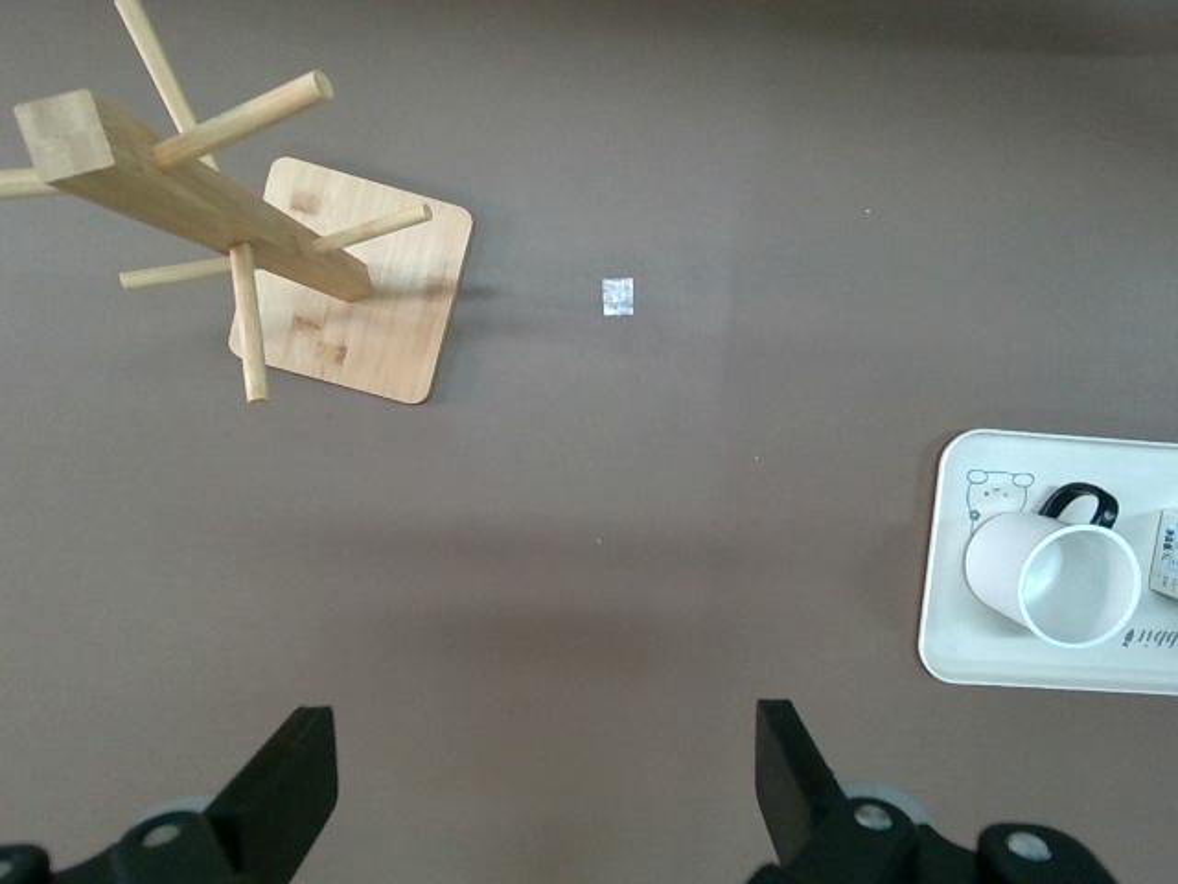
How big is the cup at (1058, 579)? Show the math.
Real size ≈ 10.8 cm
Opposite edges: (1030, 514), (1087, 646)
Apparent size = √((1087 - 1030)² + (646 - 514)²) = 144 px
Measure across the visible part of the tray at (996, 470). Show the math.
Real size ≈ 22.0 cm
Opposite edges: (1047, 688), (1060, 438)
Apparent size = √((1060 - 1047)² + (688 - 438)²) = 250 px
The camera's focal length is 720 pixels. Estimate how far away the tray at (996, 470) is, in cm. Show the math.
Depth = focal length · real size / apparent size = 720 · 22.0 / 250 = 63.4 cm
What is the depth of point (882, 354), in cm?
59.1
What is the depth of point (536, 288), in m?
0.574
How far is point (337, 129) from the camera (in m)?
0.557
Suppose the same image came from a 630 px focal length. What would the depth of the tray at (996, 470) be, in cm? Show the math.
Depth = focal length · real size / apparent size = 630 · 22.0 / 250 = 55.4 cm
